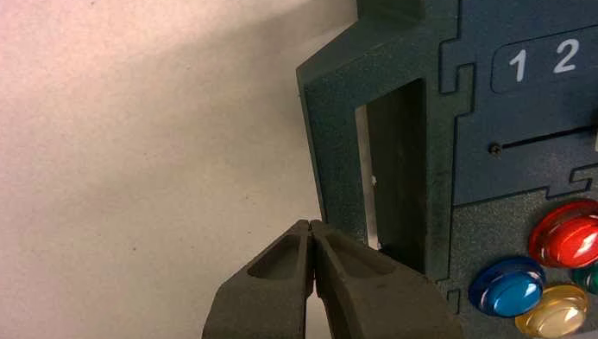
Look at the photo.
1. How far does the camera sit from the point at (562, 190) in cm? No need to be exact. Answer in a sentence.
Along the camera's viewing axis, the point at (562, 190) is 14cm out.
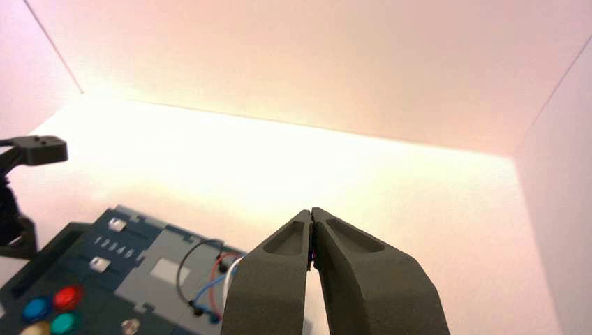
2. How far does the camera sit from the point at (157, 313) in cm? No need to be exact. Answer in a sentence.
Along the camera's viewing axis, the point at (157, 313) is 36cm out.
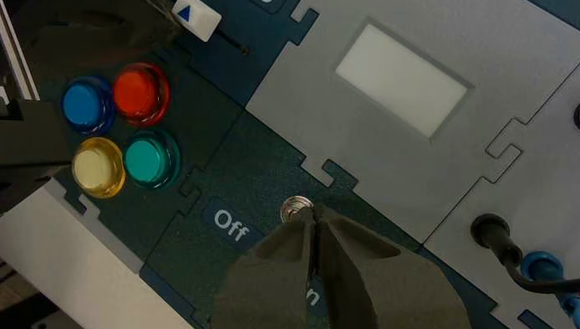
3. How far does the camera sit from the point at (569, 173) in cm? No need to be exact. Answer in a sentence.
Along the camera's viewing axis, the point at (569, 173) is 14cm out.
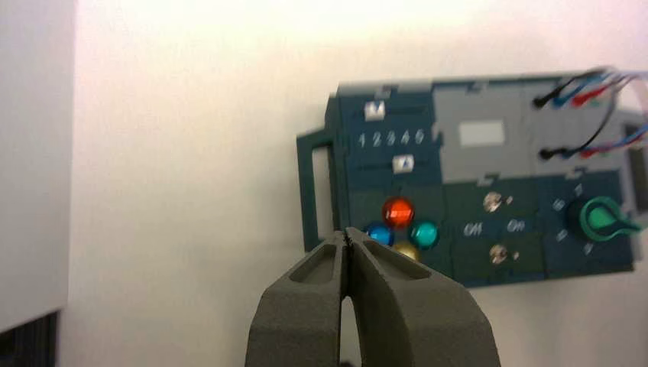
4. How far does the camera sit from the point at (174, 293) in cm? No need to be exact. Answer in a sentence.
Along the camera's viewing axis, the point at (174, 293) is 34cm out.
